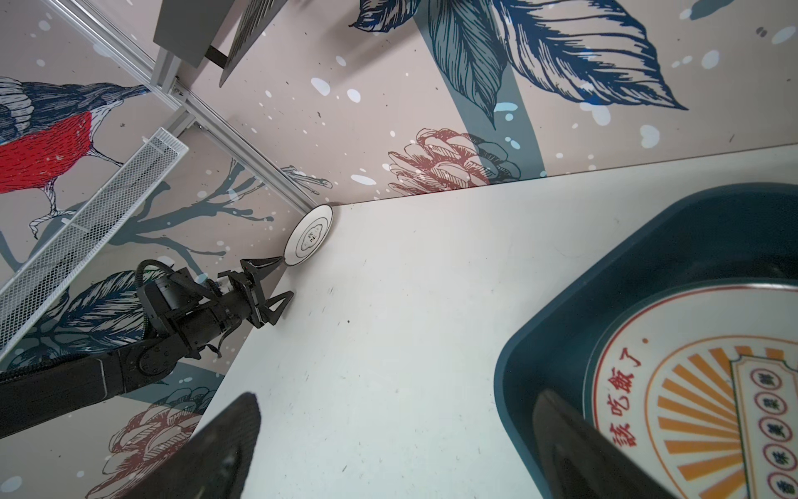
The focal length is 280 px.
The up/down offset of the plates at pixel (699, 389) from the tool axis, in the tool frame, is 7 cm down.
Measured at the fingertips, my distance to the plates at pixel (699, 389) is 21 cm.
